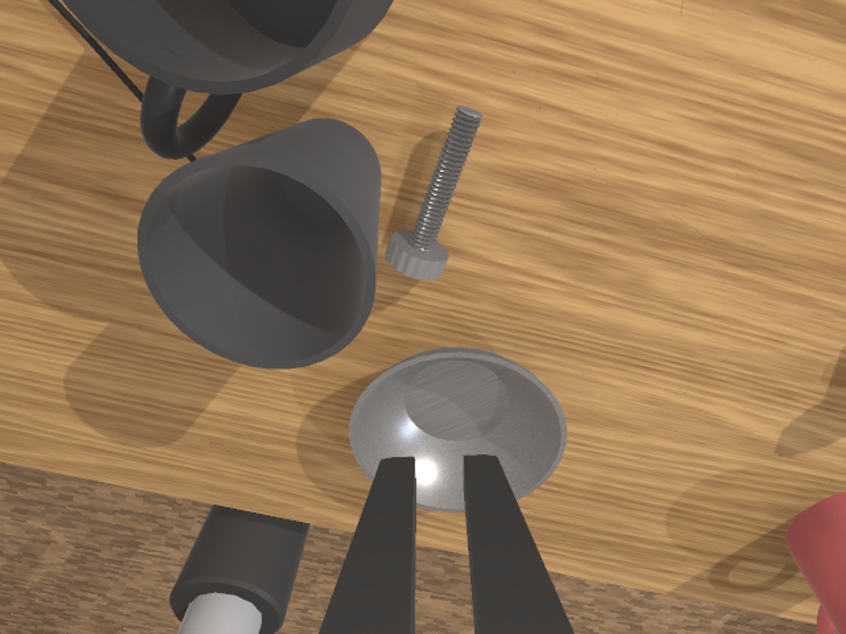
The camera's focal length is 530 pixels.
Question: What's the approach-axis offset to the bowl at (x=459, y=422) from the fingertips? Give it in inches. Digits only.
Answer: 6.4

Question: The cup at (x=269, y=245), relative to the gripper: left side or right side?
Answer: left

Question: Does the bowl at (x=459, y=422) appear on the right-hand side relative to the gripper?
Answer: Yes.

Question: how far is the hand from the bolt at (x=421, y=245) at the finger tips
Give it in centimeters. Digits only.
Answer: 14.9

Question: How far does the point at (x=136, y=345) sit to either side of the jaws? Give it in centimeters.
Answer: left 16.8

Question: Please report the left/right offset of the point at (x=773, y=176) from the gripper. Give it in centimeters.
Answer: right 15.4

